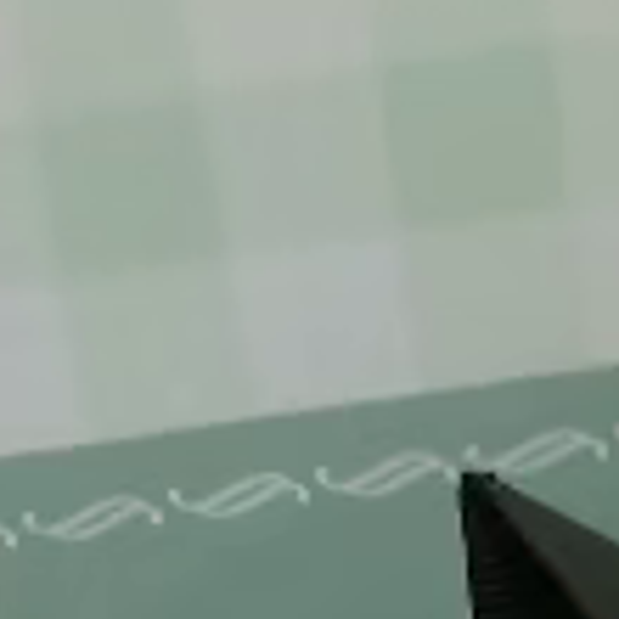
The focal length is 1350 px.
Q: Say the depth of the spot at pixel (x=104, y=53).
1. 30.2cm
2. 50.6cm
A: 1
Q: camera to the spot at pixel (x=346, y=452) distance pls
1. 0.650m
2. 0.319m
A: 2
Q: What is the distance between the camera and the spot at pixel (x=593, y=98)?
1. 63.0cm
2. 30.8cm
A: 2
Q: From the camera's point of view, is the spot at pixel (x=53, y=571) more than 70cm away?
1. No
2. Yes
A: 1
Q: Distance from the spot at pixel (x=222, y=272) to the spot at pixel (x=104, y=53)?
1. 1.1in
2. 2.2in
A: 2
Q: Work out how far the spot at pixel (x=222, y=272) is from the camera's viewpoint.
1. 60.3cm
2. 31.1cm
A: 2
